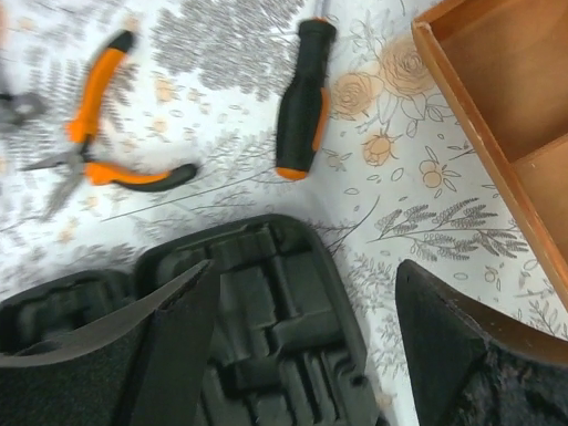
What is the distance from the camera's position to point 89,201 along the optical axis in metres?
0.358

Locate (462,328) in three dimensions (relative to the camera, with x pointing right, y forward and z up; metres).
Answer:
(0.036, 0.085, -0.023)

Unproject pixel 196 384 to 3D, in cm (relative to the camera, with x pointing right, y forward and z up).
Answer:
(-2.4, 12.2, -4.8)

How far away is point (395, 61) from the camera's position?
26.3 cm

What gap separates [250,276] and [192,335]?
16.2 centimetres

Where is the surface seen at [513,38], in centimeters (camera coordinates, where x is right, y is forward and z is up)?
(12.9, 23.5, 9.8)

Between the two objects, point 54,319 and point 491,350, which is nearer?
point 491,350

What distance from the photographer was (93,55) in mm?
348

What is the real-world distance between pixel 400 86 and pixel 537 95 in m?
0.077

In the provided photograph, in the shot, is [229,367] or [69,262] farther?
[69,262]

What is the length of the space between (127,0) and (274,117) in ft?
0.502

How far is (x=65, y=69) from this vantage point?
1.180 feet

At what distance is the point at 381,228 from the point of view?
0.893ft

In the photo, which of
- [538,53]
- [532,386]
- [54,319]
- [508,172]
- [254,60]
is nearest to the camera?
[532,386]

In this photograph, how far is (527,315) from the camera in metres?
0.243

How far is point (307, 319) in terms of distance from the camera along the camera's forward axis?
10.79 inches

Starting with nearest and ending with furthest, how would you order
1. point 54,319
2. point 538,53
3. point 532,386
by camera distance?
point 532,386
point 538,53
point 54,319

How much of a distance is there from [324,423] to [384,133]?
18.5cm

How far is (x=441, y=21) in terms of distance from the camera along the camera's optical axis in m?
0.217

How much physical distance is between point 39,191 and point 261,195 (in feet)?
0.679

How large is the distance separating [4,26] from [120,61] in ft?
0.435

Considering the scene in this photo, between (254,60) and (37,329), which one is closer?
(254,60)

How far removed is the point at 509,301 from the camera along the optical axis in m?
0.246
